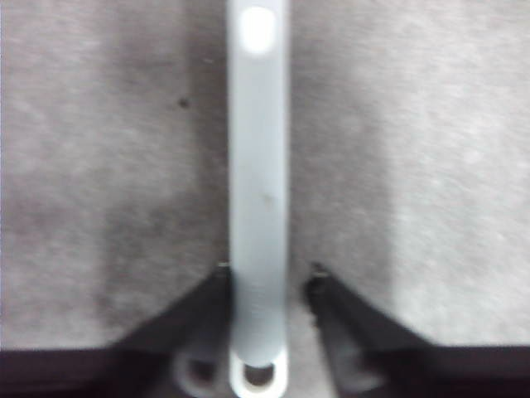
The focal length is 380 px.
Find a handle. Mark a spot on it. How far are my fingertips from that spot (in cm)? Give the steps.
Where the fingertips would meet: at (271, 275), depth ≈ 13.3 cm
Handle: at (257, 167), depth ≈ 12.2 cm
Ahead = object depth - fingertip depth = 12.2 - 13.3 = -1.1 cm
Right of the fingertips ≈ -0.4 cm
Down from the fingertips ≈ -3.7 cm
Straight-line distance = sqrt(ahead^2 + right^2 + down^2) = sqrt((-1.1)^2 + (-0.4)^2 + (-3.7)^2) = 3.9 cm
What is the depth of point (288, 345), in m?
0.136
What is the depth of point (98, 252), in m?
0.129
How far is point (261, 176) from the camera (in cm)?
12.2
